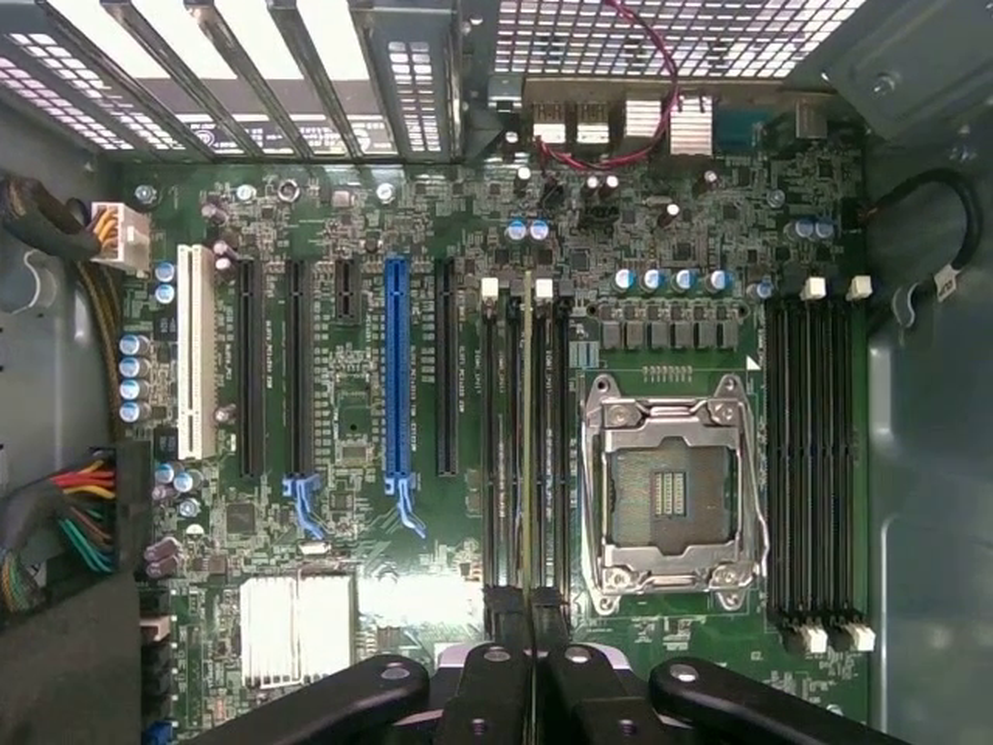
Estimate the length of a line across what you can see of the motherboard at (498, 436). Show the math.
Actual size ≈ 30.8 cm
Opposite edges: (154, 445), (863, 427)
Size in the image = √((863 − 154)² + (445 − 427)²) = 709 px
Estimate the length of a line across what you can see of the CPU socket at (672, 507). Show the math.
Actual size ≈ 8.3 cm
Opposite edges: (669, 398), (676, 591)
Size in the image = √((676 − 669)² + (591 − 398)²) = 193 px
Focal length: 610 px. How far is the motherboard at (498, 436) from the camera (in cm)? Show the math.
Depth = focal length × actual size ÷ size in the image = 610 × 30.8 ÷ 709 = 26.5 cm
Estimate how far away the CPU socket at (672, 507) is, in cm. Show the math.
Depth = focal length × actual size ÷ size in the image = 610 × 8.3 ÷ 193 = 26.2 cm
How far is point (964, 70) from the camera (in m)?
0.182
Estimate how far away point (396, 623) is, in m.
0.262
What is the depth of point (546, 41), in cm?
20.7
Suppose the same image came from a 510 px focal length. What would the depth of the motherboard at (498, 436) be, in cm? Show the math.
Depth = focal length × actual size ÷ size in the image = 510 × 30.8 ÷ 709 = 22.2 cm
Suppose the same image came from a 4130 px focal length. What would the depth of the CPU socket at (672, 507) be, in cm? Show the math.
Depth = focal length × actual size ÷ size in the image = 4130 × 8.3 ÷ 193 = 177.6 cm
